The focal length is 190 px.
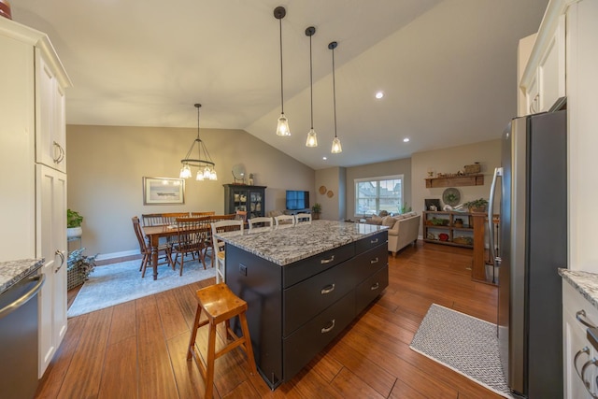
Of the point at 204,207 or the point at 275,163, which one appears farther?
the point at 275,163

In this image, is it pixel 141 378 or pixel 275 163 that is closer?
pixel 141 378

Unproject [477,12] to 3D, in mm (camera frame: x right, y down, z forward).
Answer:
(2127, -2221, 2299)

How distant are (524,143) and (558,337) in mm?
1035

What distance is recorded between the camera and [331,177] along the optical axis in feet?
25.9

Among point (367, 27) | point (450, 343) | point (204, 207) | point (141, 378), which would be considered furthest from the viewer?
point (204, 207)

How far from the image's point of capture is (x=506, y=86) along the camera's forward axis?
315 centimetres

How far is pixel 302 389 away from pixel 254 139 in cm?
601

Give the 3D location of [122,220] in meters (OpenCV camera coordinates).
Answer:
(-3.79, 0.46, 4.16)

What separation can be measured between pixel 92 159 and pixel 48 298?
12.5 feet

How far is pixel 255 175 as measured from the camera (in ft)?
20.5

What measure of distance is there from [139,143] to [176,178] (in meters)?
1.01

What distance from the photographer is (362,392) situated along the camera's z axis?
125cm

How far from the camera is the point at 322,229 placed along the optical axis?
2244 mm

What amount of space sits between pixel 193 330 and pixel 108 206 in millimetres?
4153

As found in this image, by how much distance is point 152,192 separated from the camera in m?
4.45

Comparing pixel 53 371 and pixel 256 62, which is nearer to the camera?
pixel 53 371

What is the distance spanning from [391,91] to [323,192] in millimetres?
4866

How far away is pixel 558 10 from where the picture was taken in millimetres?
995

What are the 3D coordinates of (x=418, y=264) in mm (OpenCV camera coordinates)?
(2208, 1212, 3584)

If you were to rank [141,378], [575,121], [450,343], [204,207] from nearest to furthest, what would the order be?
[575,121] < [141,378] < [450,343] < [204,207]

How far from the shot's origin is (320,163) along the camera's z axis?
7672 millimetres

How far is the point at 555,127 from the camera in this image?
1.00 metres
